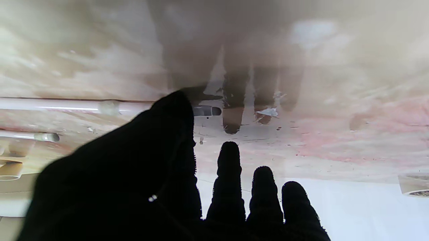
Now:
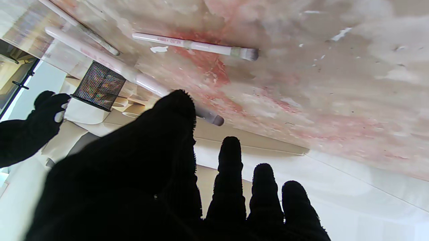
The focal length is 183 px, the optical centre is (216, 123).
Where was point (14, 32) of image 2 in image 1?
out of view
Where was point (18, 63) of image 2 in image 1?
out of view
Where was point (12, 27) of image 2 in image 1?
out of view
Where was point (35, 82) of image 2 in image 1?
out of view
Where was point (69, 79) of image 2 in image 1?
out of view
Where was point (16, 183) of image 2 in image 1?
out of view
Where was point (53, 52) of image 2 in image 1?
out of view
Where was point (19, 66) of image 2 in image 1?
out of view
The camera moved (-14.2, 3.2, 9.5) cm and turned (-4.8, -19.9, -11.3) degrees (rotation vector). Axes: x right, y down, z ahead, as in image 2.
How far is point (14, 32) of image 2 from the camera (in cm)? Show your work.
Match in image 1: out of view, so can't triangulate
Depth ≈ 43.6 cm
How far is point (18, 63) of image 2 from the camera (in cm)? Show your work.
Match in image 1: out of view, so can't triangulate
Depth ≈ 134.6 cm
